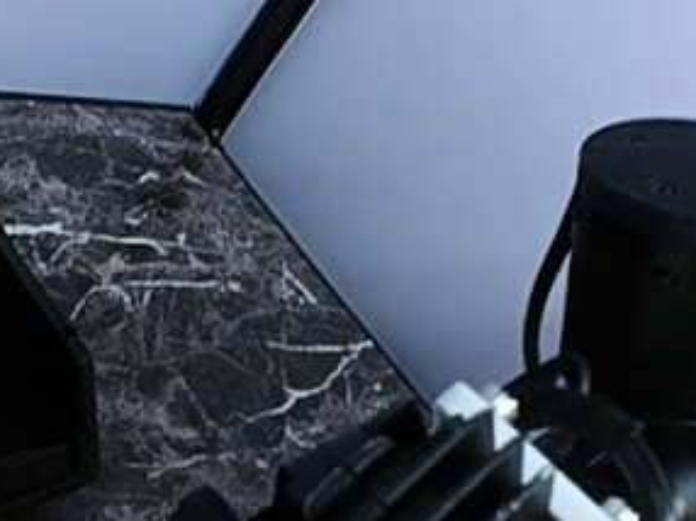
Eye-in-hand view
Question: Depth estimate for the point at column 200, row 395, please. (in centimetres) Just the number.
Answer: 52.7

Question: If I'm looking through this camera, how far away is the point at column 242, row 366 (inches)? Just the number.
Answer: 22.6

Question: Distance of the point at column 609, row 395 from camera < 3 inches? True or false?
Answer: false

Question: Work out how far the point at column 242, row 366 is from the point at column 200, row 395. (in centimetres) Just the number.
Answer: 5.3

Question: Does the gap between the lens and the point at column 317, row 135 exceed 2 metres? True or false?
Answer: false

